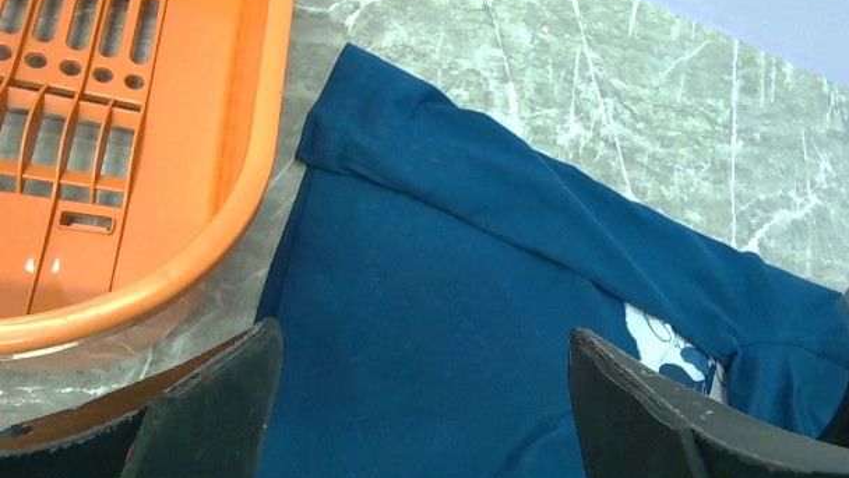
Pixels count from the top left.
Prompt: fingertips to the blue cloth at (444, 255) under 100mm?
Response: nope

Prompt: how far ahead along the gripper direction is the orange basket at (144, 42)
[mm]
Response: 234mm

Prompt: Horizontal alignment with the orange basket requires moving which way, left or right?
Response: left

